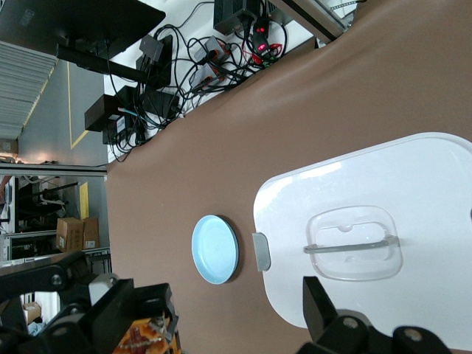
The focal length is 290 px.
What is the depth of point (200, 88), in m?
0.814
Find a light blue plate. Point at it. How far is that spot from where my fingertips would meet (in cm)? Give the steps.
Where the fingertips would meet: at (218, 282), depth ≈ 16.4 cm
Light blue plate: at (215, 251), depth ≈ 76.8 cm
Forward = object depth − fingertip depth = 76.8 − 16.4 = 60.4 cm
Right of the fingertips ≈ -4.9 cm
Down from the fingertips ≈ 13.6 cm
Distance = √(forward² + right² + down²) = √(60.4² + (-4.9)² + 13.6²) = 62.1 cm
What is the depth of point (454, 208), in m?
0.303
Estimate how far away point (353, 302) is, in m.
0.375
